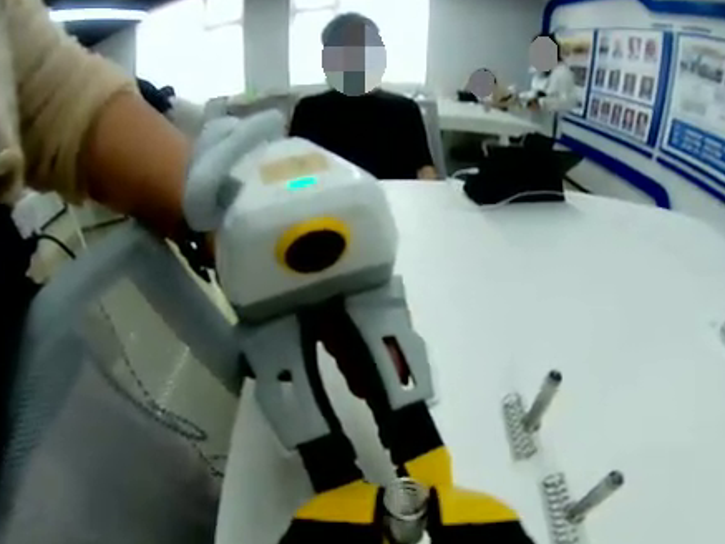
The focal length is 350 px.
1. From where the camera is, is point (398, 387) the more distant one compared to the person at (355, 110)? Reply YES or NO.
NO
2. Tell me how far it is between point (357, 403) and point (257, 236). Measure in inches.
7.4
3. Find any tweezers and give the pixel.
Not visible
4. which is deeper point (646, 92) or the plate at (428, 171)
Not visible
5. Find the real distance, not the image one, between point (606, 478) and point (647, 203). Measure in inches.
121.0
